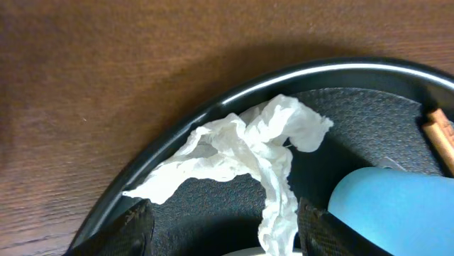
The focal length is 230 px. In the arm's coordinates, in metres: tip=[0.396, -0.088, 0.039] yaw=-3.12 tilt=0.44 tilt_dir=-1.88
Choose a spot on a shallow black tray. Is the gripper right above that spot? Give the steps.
Shallow black tray: pixel (374, 92)
Spot straight below the gripper: (214, 180)
Offset right in the picture ≈ 0.105 m
Offset up in the picture ≈ 0.056 m
Picture right, in the arm's axes = (cos(yaw), sin(yaw)) = (cos(-3.12), sin(-3.12)) = (-1.000, -0.022)
Picture up, in the arm's axes = (-sin(yaw), cos(yaw)) = (0.022, -1.000)
Move = offset right × picture right + offset up × picture up = 0.105 × (-1.000, -0.022) + 0.056 × (0.022, -1.000) = (-0.104, -0.058) m
Target = tip + move = (0.396, -0.088) + (-0.104, -0.058) = (0.292, -0.146) m
Length of the move = √((-0.104)² + (-0.058)²) = 0.119 m
Lined up (within 0.02 m)? 0.119 ≥ 0.02, so no
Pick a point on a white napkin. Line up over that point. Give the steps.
White napkin: pixel (232, 148)
Spot straight below the gripper: (214, 180)
Offset right in the picture ≈ 0.006 m
Offset up in the picture ≈ 0.024 m
Picture right, in the arm's axes = (cos(yaw), sin(yaw)) = (cos(-3.12), sin(-3.12)) = (-1.000, -0.022)
Picture up, in the arm's axes = (-sin(yaw), cos(yaw)) = (0.022, -1.000)
Move = offset right × picture right + offset up × picture up = 0.006 × (-1.000, -0.022) + 0.024 × (0.022, -1.000) = (-0.005, -0.024) m
Target = tip + move = (0.396, -0.088) + (-0.005, -0.024) = (0.391, -0.112) m
Length of the move = √((-0.005)² + (-0.024)²) = 0.025 m
Lined up to begin with (within 0.02 m)? 0.025 ≥ 0.02, so no
